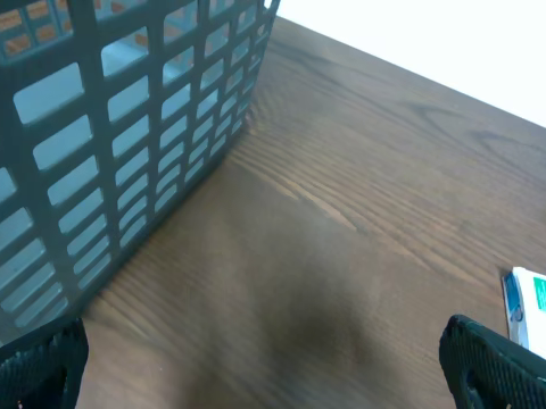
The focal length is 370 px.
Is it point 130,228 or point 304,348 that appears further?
point 304,348

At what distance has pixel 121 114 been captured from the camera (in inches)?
6.46

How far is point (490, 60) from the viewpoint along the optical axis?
51.5 centimetres

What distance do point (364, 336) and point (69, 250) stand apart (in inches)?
8.52

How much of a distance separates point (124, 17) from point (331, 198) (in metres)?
0.270

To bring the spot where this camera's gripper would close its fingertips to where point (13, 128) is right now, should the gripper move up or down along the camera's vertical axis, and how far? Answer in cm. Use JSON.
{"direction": "up", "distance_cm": 5.8}

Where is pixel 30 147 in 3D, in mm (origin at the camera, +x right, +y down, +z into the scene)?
(-83, -20, 123)

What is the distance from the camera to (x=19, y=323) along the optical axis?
0.178m

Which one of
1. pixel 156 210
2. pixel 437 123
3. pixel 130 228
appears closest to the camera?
pixel 130 228

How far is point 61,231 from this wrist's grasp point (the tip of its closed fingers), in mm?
123

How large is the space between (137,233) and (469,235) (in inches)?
12.32

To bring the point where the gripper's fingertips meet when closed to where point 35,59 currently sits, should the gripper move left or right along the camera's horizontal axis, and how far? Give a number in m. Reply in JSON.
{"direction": "left", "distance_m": 0.067}

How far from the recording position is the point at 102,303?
0.262 meters

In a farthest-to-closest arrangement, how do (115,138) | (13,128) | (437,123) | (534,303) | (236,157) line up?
(437,123) → (236,157) → (534,303) → (115,138) → (13,128)

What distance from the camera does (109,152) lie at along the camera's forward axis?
6.55 inches

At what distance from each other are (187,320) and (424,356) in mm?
183

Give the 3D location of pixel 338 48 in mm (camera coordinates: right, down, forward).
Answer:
(100, -239, 567)

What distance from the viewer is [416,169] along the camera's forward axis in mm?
421

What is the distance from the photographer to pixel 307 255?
1.057 ft

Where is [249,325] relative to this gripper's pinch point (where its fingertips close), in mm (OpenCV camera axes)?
(-14, 56, 179)

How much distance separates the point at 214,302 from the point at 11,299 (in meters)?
0.143

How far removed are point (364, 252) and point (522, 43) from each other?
0.381m

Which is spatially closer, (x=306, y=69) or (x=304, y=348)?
(x=304, y=348)

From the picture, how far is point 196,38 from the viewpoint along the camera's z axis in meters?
0.184

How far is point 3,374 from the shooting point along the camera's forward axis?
0.223ft

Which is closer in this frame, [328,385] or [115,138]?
[115,138]

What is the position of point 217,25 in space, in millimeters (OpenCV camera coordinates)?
(-30, -96, 197)
